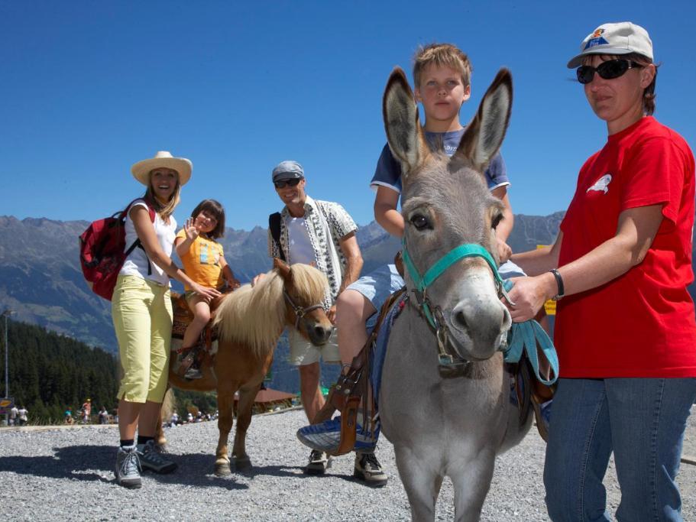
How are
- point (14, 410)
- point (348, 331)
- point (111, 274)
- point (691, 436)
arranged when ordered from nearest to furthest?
1. point (348, 331)
2. point (111, 274)
3. point (691, 436)
4. point (14, 410)

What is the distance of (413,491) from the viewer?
2.71 m

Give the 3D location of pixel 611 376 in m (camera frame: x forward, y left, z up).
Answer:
(2.32, -1.08, -0.47)

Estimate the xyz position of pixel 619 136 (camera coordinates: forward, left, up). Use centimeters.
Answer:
(260, -124, 57)

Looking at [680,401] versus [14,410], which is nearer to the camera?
[680,401]

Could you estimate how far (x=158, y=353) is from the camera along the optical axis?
6.55 m

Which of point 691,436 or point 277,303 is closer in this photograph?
point 277,303

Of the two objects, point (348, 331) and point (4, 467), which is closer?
point (348, 331)

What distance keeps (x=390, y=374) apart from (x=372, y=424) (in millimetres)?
411

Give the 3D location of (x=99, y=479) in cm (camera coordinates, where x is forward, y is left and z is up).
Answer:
(650, 276, -243)

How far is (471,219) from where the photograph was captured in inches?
89.0

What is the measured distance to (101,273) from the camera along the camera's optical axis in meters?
6.50

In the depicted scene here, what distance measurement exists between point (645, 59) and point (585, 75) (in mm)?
258

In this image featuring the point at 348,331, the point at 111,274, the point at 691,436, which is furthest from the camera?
the point at 691,436

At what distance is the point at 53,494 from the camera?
5.84 meters

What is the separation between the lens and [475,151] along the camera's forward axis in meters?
2.61

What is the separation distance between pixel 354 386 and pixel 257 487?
3.68m

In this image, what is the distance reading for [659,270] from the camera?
228 centimetres

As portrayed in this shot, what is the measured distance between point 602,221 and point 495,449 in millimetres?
1199

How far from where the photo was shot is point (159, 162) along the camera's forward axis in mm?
6729

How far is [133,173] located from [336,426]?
463cm

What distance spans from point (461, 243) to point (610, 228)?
764 millimetres

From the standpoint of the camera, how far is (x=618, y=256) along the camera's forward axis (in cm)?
212
